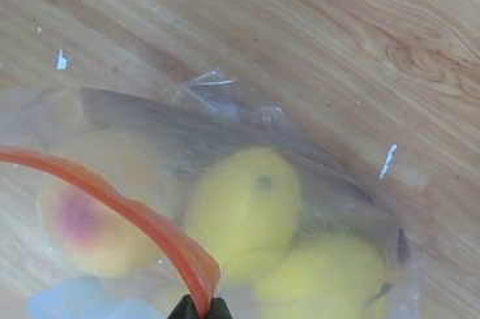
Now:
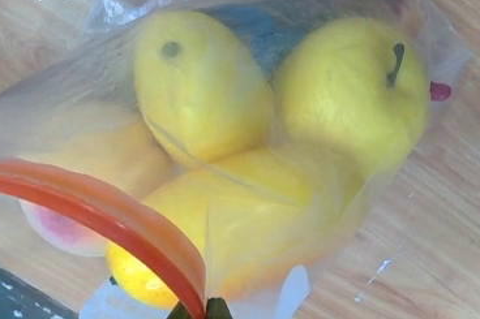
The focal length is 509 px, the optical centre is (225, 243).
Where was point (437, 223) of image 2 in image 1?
[436, 306]
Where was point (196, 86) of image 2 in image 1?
[235, 175]
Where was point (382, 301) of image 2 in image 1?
out of view
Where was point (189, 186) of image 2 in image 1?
[229, 261]
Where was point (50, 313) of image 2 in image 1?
out of view
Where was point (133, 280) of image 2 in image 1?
out of view
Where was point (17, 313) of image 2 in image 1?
out of view
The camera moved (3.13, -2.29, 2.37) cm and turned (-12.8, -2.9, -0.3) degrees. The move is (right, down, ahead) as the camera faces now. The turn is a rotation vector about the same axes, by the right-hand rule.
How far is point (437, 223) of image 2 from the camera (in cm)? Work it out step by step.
Same point in image 1: (436, 306)
Lens distortion: small
With the camera's turn undone = (436, 306) rotated by (12.8, 2.9, 0.3) degrees = (466, 193)
Parallax in y = 193 − 223 = -30 px
Pixels from centre = 193 − 243 = -50 px
Depth = (focal length × move down − pixels from centre × move ahead) / parallax = (509 × (-2.29) − (-50) × 2.37) / (-30) = (-1165.61 − (-118.5)) / (-30) = -1047.11 / (-30) = 34.9 cm
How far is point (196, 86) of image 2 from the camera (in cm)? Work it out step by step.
Same point in image 1: (235, 175)
Lens distortion: small
With the camera's turn undone = (235, 175) rotated by (12.8, 2.9, 0.3) degrees = (263, 53)
Parallax in x = 263 − 196 = 67 px
Pixels from centre = 263 − 225 = 38 px
Depth = (focal length × move right − pixels from centre × move ahead) / parallax = (509 × 3.13 − 38 × 2.37) / 67 = (1593.17 − 90.06) / 67 = 1503.11 / 67 = 22.4 cm
